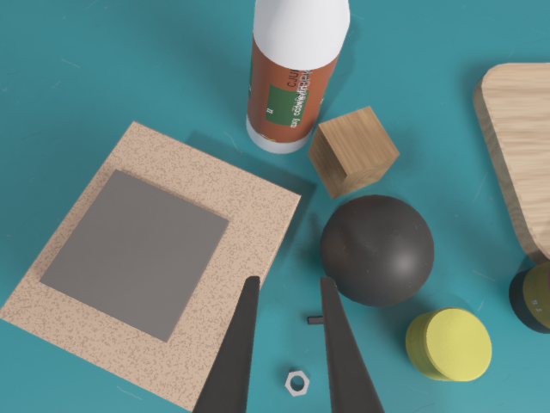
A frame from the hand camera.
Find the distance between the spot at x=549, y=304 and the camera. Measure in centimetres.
24.7
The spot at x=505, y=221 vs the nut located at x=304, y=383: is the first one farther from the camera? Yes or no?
yes
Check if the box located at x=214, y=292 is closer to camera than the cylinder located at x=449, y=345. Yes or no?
yes
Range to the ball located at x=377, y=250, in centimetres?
21.5
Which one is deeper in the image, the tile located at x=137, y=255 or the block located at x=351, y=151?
block
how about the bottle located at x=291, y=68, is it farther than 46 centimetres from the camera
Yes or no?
no
